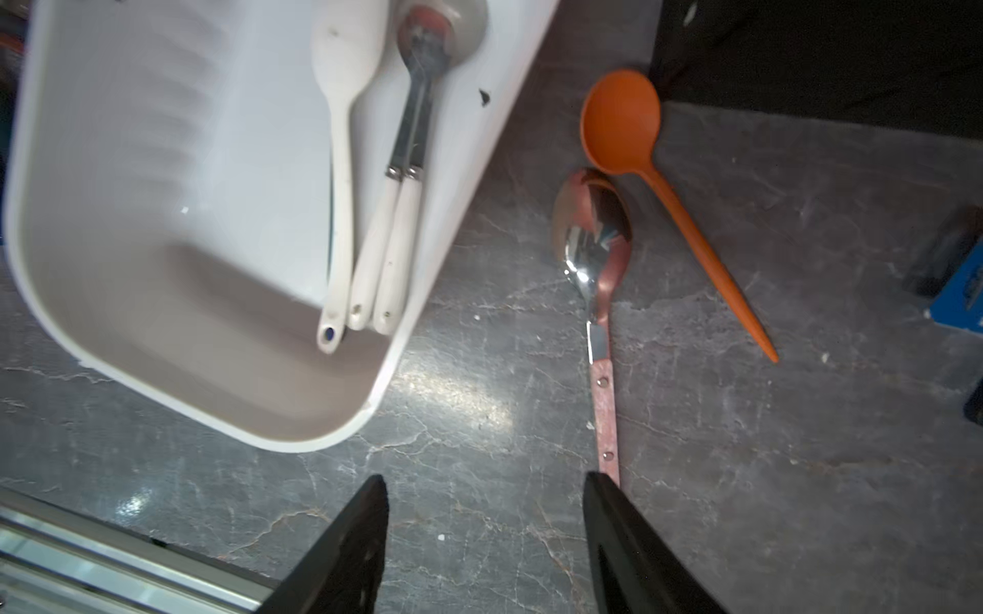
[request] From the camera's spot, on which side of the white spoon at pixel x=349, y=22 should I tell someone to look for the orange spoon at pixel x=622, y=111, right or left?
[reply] Right.
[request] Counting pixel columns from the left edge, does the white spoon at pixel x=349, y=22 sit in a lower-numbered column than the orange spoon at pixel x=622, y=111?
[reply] Yes.
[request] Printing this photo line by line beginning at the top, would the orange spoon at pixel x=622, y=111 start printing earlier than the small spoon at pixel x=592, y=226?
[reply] Yes.
